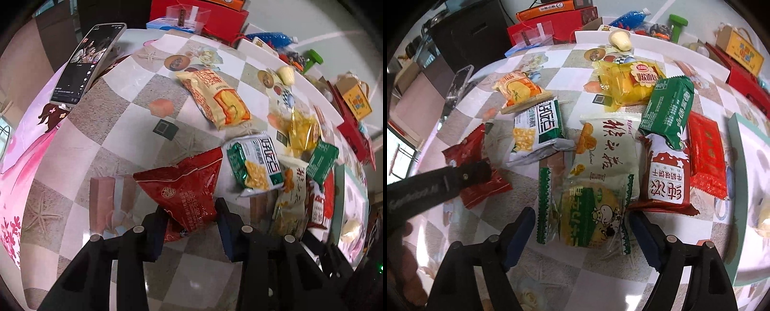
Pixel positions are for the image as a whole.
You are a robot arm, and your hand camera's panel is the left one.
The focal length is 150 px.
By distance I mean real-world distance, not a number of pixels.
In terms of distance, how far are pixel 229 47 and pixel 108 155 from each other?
0.309 meters

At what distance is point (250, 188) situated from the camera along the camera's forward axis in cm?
13.4

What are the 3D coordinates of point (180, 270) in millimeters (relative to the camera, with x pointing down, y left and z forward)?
(107, 10, 120)

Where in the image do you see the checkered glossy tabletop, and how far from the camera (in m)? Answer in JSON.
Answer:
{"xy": [100, 115], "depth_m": 0.138}

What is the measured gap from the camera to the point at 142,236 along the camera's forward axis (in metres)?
0.073

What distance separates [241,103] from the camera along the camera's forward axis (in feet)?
0.500

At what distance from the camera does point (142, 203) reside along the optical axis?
0.445 feet

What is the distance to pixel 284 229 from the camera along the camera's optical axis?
0.422 ft

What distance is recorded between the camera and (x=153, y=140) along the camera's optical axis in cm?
15.5

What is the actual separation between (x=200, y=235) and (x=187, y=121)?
12.7cm

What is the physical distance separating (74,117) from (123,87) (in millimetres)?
77

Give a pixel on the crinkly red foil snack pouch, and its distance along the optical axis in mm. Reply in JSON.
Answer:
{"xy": [184, 184], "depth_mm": 97}

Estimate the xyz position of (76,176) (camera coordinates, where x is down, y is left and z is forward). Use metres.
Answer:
(0.013, 0.116, 0.117)

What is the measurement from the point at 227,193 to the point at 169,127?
96mm

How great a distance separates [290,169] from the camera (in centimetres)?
15.8

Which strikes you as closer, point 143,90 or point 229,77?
point 143,90

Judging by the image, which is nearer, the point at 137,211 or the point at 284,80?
the point at 137,211

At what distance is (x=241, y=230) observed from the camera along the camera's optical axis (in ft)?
0.250

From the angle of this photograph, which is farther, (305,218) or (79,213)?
(305,218)
